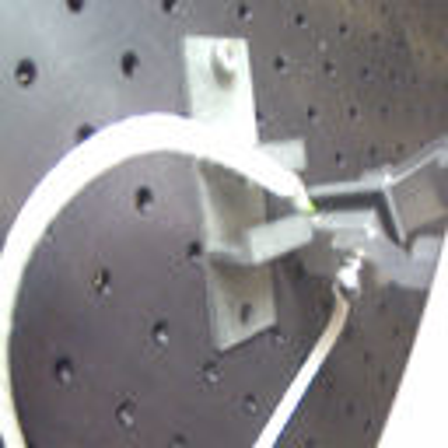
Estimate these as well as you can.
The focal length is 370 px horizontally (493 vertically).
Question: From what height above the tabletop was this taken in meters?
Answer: approx. 0.109 m

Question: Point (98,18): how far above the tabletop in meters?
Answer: approx. 0.000 m

